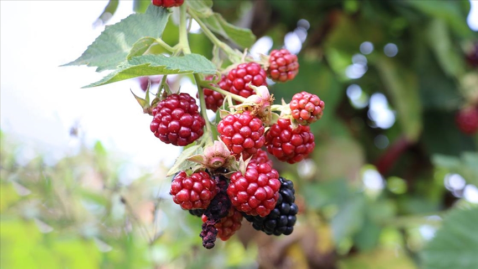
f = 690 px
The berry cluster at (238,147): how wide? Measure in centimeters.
6.7
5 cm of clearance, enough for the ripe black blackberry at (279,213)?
Yes.
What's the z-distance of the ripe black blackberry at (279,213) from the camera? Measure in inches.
10.0
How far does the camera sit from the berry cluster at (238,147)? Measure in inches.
9.3
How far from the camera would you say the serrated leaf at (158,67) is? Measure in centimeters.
22.7
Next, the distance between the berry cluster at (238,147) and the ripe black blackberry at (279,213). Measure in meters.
0.034
